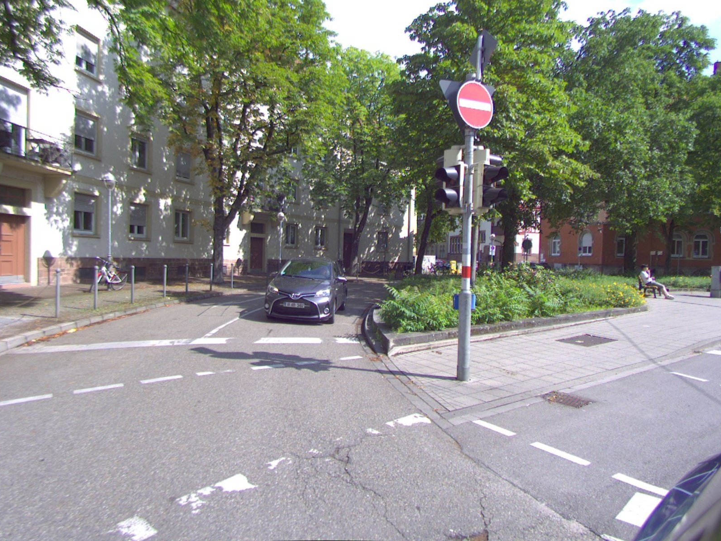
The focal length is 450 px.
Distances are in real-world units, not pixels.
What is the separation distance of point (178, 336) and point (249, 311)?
3614 millimetres

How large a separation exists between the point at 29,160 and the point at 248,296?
7.87 meters

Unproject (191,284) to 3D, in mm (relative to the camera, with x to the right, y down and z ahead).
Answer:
(-6946, 539, 17942)

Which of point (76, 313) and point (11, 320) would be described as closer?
point (11, 320)

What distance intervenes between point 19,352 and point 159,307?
5.56m

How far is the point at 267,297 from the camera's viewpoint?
33.6ft

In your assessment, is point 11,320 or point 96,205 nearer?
point 11,320

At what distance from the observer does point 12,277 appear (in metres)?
13.9

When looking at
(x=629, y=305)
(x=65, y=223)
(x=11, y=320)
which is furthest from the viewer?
(x=65, y=223)

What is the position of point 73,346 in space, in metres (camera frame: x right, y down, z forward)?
(-4.49, 1.15, 6.70)

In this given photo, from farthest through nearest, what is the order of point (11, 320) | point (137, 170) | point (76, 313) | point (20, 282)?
point (137, 170), point (20, 282), point (76, 313), point (11, 320)

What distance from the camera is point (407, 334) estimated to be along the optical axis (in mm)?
7793

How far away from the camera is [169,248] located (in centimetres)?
2167

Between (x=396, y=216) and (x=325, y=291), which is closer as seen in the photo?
(x=325, y=291)

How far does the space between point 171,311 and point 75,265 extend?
7921 millimetres

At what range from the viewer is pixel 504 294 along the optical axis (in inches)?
393

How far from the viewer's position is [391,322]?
886cm

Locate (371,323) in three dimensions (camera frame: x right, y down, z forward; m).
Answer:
(0.24, 1.12, 9.80)

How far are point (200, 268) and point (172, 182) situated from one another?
15.2 ft

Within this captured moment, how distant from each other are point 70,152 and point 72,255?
145 inches

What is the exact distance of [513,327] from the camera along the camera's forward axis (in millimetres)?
9653

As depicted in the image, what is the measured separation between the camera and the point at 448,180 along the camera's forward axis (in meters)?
6.05

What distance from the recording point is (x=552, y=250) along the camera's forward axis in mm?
52778
